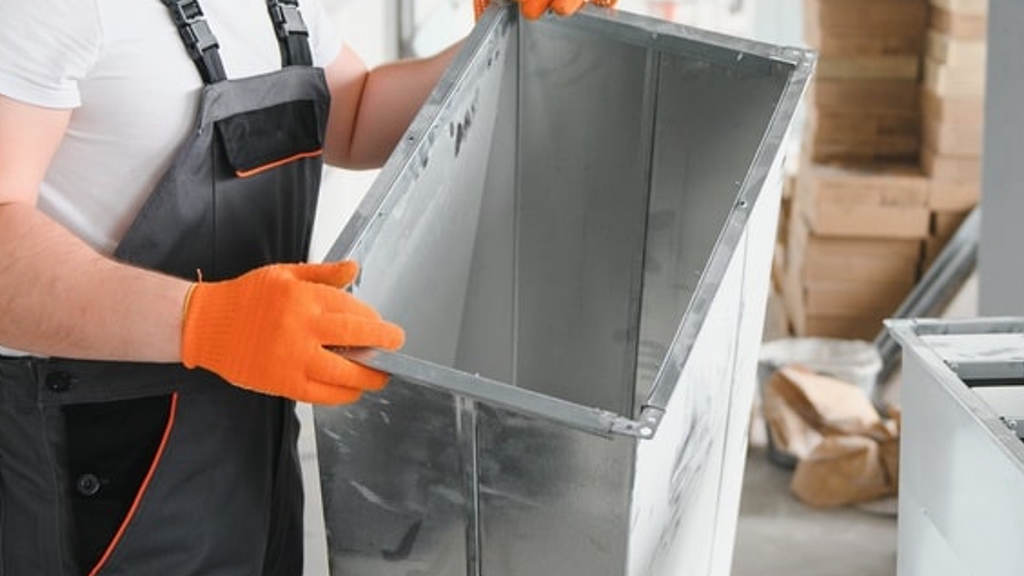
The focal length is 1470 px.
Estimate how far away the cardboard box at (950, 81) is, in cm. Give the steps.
Edges: (923, 78), (985, 83)
Actual size ≈ 22.6 cm
Size in pixels = √((985 - 923)² + (83 - 78)²) = 62 px
Distance = focal length × actual size / size in pixels = 1470 × 22.6 / 62 = 535.8 cm
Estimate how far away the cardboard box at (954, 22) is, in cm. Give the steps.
Edges: (930, 21), (985, 28)
Actual size ≈ 20.1 cm
Size in pixels = √((985 - 930)² + (28 - 21)²) = 55 px
Distance = focal length × actual size / size in pixels = 1470 × 20.1 / 55 = 537.2 cm
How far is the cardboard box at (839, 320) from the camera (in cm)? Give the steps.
Edges: (784, 310), (892, 313)
Actual size ≈ 42.4 cm
Size in pixels = √((892 - 784)² + (313 - 310)²) = 108 px
Distance = focal length × actual size / size in pixels = 1470 × 42.4 / 108 = 577.1 cm
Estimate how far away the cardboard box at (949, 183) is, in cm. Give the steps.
Edges: (923, 168), (981, 168)
Actual size ≈ 21.7 cm
Size in pixels = 981 - 923 = 58 px
Distance = focal length × actual size / size in pixels = 1470 × 21.7 / 58 = 550.0 cm
